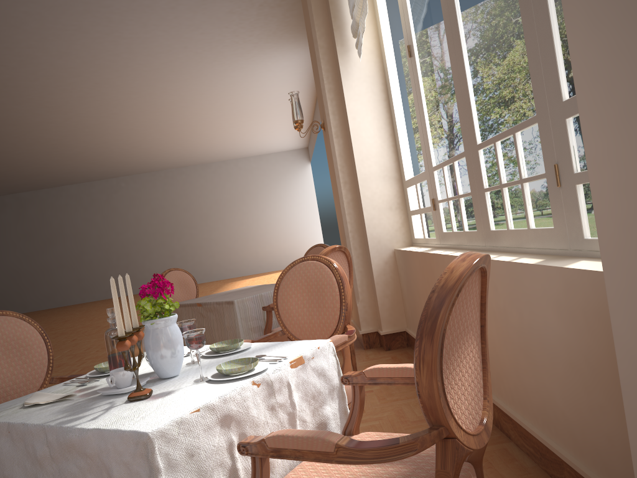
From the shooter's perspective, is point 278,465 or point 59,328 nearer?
point 278,465

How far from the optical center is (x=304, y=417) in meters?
1.58

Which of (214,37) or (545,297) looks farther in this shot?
(214,37)

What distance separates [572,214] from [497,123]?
677 millimetres

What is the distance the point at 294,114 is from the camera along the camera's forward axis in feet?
15.5

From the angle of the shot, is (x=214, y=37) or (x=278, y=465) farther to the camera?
(x=214, y=37)

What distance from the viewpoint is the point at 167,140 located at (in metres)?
14.1

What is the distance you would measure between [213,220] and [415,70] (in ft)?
52.2

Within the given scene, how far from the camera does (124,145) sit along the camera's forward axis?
13910mm

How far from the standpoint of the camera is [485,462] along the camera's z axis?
2.22m

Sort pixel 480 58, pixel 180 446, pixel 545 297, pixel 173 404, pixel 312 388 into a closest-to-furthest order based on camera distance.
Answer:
pixel 180 446
pixel 173 404
pixel 312 388
pixel 545 297
pixel 480 58

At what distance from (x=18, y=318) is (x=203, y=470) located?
139cm

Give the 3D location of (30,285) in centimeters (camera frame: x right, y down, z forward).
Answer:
(-968, 133, 1857)

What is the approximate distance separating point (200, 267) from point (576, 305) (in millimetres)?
17869

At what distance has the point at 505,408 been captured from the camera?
2337 millimetres

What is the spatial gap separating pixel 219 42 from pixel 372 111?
4489mm

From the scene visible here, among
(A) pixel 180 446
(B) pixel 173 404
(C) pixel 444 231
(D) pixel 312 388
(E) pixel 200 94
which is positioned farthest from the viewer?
(E) pixel 200 94

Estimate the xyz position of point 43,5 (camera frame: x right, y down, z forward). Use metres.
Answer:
(-3.04, -2.65, 6.10)

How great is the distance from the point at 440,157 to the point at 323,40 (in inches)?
72.9

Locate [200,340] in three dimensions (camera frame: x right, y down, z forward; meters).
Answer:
(-0.31, 0.25, 1.47)

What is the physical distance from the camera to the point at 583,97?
785mm

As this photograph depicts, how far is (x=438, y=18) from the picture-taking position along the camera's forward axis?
2.91 m

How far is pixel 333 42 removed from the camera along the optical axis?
4510 mm
